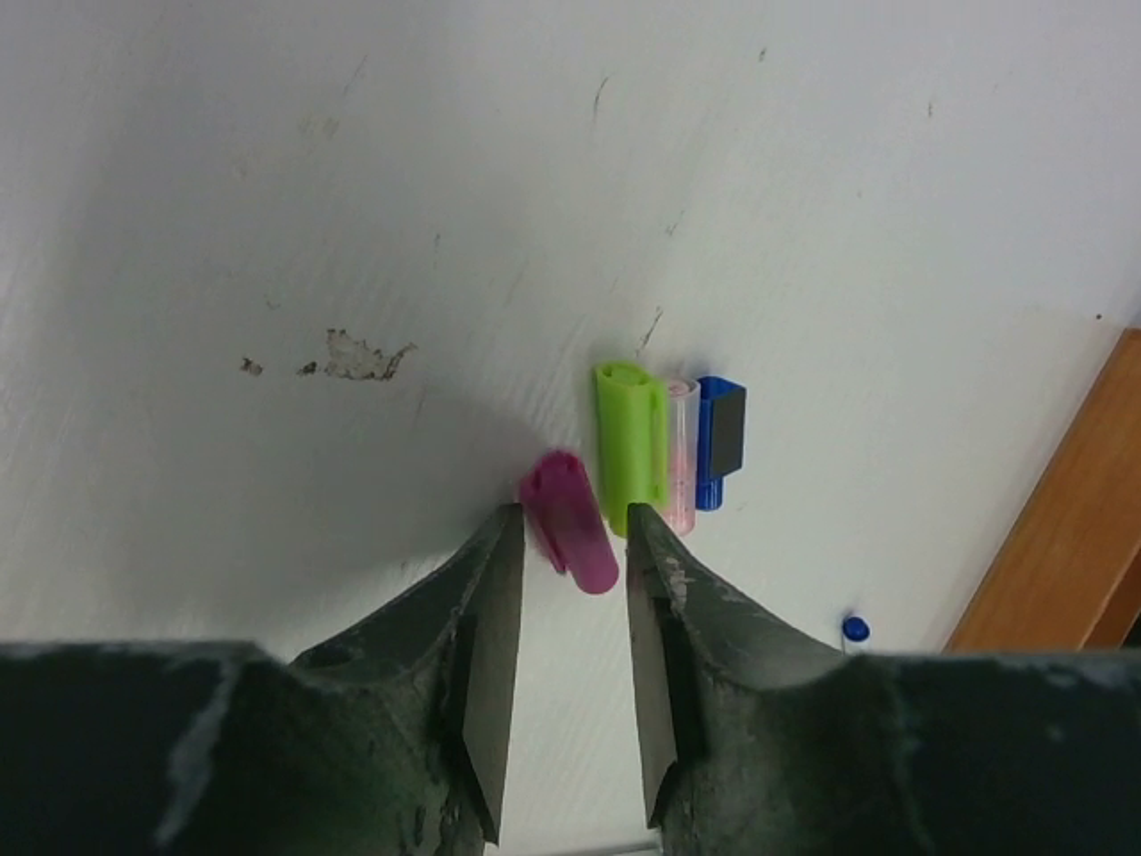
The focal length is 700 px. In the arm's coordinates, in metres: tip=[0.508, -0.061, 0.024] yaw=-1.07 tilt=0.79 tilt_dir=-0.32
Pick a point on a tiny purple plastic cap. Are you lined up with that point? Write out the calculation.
Tiny purple plastic cap: pixel (560, 507)
Spot straight below the gripper: (570, 516)
Error right in the picture ~ -0.003 m
Error up in the picture ~ 0.003 m
Picture right, in the arm's axes = (cos(yaw), sin(yaw)) = (cos(-1.07), sin(-1.07)) = (0.480, -0.877)
Picture up, in the arm's axes = (-sin(yaw), cos(yaw)) = (0.877, 0.480)
Move = error right * picture right + error up * picture up = -0.003 * (0.480, -0.877) + 0.003 * (0.877, 0.480) = (0.001, 0.004) m
New position = tip + move = (0.508, -0.061) + (0.001, 0.004) = (0.509, -0.057) m
Distance to move = sqrt(0.001**2 + 0.004**2) = 0.004 m
Lined up (within 0.02 m)? 0.004 < 0.02, so yes
